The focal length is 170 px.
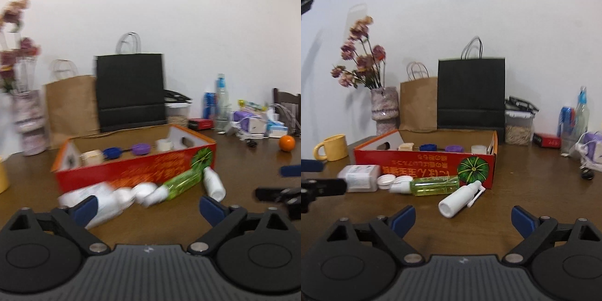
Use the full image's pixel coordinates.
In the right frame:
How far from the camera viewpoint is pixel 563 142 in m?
0.528

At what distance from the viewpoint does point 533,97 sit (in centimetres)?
63.5

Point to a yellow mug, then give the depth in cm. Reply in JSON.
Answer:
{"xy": [333, 148], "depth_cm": 50.6}

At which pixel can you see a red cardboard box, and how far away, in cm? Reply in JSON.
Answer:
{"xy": [427, 162], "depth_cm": 33.2}

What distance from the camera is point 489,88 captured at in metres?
0.574

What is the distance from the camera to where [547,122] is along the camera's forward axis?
64.5 centimetres

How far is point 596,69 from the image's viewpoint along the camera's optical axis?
49.1 centimetres

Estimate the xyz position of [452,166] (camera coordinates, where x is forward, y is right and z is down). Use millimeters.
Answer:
(323, 2, 29)

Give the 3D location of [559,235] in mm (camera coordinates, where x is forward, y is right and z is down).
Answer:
(71, 58, 45)

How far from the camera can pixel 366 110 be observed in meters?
0.884

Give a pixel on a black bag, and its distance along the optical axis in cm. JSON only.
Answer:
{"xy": [471, 92], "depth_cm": 59.8}

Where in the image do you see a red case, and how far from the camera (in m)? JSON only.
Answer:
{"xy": [547, 140], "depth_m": 0.568}

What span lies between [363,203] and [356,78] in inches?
26.60

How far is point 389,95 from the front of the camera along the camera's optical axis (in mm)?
715

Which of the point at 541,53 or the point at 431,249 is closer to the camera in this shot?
the point at 431,249

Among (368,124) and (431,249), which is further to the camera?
(368,124)

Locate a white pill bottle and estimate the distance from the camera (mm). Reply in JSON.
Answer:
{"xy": [359, 177], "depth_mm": 303}

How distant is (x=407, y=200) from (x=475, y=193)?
0.124m

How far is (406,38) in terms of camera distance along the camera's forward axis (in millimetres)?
700

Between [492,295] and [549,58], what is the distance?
2.567ft

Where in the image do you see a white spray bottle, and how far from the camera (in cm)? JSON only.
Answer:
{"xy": [462, 201], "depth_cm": 25.5}

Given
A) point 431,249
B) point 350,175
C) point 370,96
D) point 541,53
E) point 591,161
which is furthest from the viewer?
point 370,96

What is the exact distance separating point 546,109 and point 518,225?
26.23 inches
